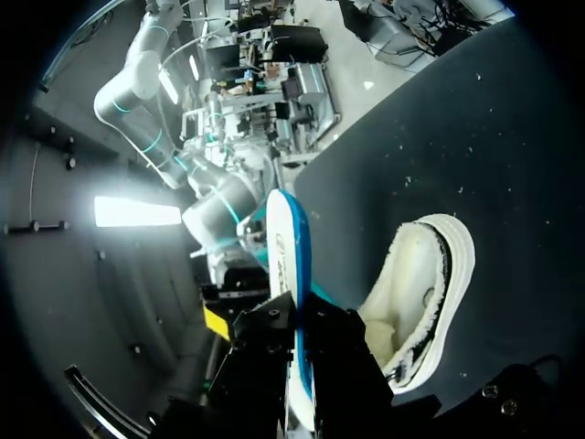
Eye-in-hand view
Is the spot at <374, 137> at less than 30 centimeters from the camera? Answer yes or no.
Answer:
Yes
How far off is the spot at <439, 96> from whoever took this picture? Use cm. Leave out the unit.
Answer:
10.8
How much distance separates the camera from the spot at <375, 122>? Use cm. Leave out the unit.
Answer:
21.3
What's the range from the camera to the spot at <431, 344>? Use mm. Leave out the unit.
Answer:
127
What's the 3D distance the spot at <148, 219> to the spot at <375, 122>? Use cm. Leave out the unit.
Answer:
279.8
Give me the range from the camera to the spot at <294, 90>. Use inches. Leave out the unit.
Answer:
60.2
